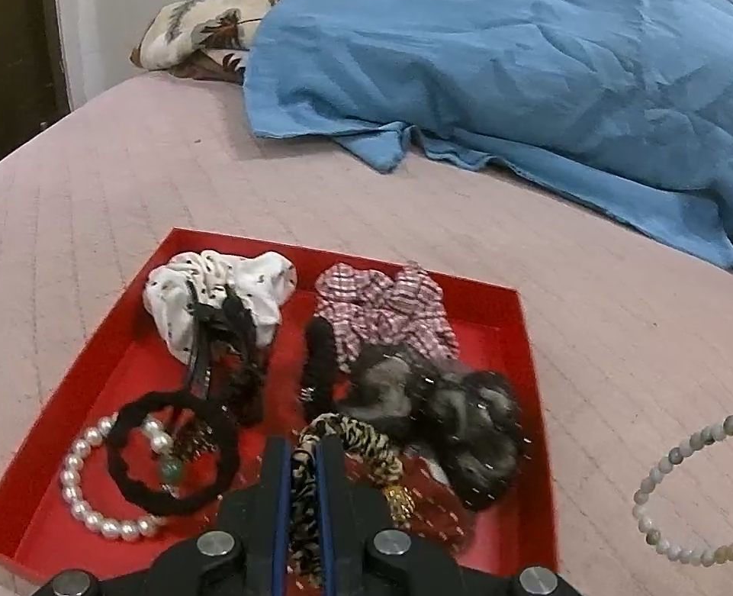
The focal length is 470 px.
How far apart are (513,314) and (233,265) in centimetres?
18.1

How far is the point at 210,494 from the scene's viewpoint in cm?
16.6

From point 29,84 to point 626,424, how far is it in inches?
45.63

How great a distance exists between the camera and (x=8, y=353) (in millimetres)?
232

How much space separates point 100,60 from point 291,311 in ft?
3.385

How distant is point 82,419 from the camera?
0.202 metres

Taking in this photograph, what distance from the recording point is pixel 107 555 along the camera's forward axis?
0.514 feet

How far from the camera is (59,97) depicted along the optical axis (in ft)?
2.769

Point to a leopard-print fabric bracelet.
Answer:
(355, 439)

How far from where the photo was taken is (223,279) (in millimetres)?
270

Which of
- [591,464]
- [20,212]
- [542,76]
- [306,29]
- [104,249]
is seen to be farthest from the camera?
[306,29]

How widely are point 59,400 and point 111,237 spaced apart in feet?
0.641

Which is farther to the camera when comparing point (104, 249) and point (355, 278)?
point (104, 249)

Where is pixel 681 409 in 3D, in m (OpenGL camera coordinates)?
(0.244, -0.078, -0.291)

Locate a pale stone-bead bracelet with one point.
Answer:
(690,504)

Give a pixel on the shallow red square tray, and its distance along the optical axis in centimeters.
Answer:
[519,345], 27.2 centimeters

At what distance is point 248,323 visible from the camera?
23.0 centimetres

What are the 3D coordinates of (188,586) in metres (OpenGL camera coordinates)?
(-0.028, -0.047, -0.062)

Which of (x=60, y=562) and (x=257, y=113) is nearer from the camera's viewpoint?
(x=60, y=562)

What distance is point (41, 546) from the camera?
149 mm
